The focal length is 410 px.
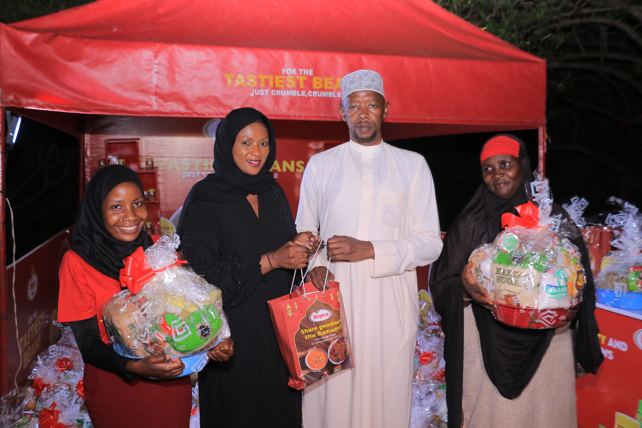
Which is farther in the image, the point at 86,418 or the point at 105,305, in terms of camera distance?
the point at 86,418

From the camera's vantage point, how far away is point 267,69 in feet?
10.5

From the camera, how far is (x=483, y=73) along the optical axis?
3543 millimetres

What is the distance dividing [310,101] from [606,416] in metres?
3.00

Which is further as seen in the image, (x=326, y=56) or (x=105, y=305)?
(x=326, y=56)

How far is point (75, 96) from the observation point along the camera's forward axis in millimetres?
2924

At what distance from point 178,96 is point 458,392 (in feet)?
9.28

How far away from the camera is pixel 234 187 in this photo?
2105 millimetres

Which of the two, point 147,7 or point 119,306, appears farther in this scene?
point 147,7

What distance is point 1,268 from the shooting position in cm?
272

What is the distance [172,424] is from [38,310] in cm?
280

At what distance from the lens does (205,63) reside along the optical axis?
10.2 feet

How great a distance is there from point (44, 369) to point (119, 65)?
2.67 m

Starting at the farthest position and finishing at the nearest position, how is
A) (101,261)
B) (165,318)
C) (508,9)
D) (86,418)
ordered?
(508,9) → (86,418) → (101,261) → (165,318)

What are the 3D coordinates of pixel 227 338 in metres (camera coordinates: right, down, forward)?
(-0.39, 0.52, 1.68)

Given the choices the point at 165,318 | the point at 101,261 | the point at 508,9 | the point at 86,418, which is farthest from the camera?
the point at 508,9

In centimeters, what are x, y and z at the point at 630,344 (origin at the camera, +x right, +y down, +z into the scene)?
(188, 79, 246)

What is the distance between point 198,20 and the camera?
11.8 ft

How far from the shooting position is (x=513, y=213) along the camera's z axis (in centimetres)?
246

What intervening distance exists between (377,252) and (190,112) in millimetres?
1906

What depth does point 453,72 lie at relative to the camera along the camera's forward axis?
3.48 meters

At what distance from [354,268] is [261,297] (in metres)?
0.57

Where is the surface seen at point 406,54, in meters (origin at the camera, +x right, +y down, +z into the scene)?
(0.73, -1.36, 3.47)
